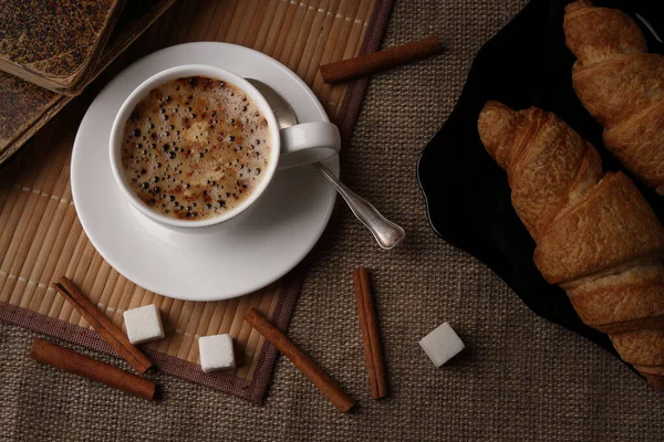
From where this photo was taken, how far away is the white coffee cup? Measure in centimeters. Reply in plain English. The depth is 53.7 cm.
From where this photo was taken, how far away is the cinnamon stick near (370, 334)? Measure in centimeters. Reply in plain English. The depth is 60.4 cm.
From where this photo was taken, how far away is the white saucer? Measure in centimeters. Reply in plain English. The depth is 57.9 cm.
From where this photo was taken, how far away is the white sugar cube near (442, 345)? Measure in centimeters. Reply in plain English. The depth is 60.1 cm.
From where this photo was taken, how far away is the silver teaspoon? Measure in centimeters. Reply in plain English. The depth is 58.3 cm.
From where this photo was taken, how far away is the spot at (510, 83)? Measure in centimeters. Reply in plain English. The depth is 59.6 cm.
What's the distance to the spot at (11, 366) from the camera position? Measure in centimeters. Reply in plain English. Somewhere near 60.3 cm.
